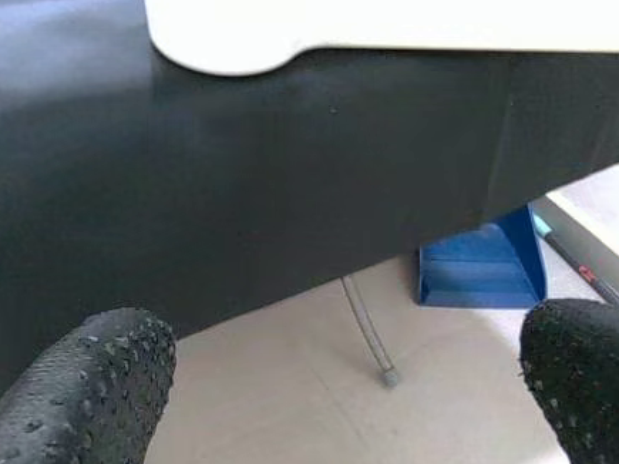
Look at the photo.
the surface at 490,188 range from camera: 345 mm.
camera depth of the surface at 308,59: 244 mm.
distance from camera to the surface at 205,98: 229 mm.
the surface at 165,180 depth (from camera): 234 mm.
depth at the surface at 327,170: 271 mm.
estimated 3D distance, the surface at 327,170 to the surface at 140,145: 87 mm.
